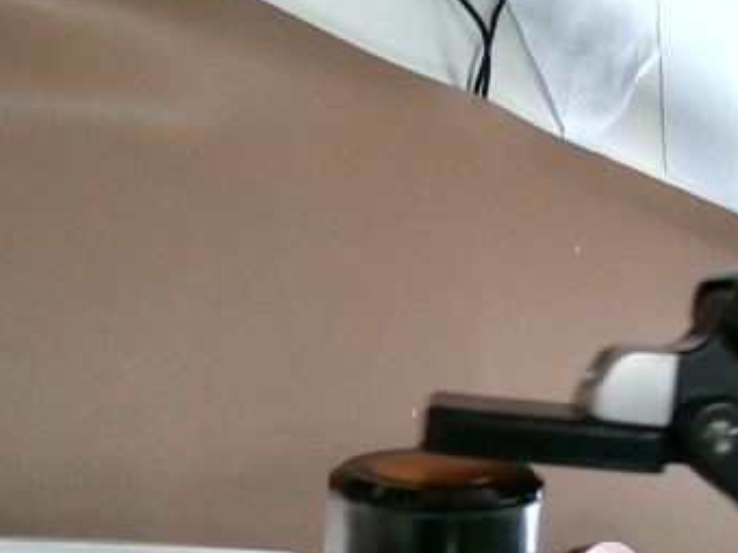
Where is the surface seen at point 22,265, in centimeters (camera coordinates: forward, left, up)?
(48.3, 18.4, 0.5)

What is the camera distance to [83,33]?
0.523m

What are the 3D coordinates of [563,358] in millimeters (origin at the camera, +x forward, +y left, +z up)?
(803, -190, -81)

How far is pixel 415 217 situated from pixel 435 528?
581mm

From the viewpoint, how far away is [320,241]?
0.623 m

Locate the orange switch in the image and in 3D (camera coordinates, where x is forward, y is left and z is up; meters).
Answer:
[430,549], at (0.119, -0.009, -0.040)

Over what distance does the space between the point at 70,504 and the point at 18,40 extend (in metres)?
0.255

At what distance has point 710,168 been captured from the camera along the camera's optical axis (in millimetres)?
1106

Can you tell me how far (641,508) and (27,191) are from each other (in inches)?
26.31

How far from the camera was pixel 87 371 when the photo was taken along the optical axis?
496 mm

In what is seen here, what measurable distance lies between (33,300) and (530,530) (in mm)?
412

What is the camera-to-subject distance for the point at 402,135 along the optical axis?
696mm

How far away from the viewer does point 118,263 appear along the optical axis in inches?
20.39

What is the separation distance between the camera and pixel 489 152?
0.772 meters

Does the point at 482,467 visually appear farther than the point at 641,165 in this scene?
No

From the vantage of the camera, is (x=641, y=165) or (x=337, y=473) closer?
(x=337, y=473)

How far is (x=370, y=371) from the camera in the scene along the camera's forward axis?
636mm

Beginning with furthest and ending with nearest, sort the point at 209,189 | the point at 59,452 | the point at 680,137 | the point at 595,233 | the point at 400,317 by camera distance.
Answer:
the point at 680,137 → the point at 595,233 → the point at 400,317 → the point at 209,189 → the point at 59,452
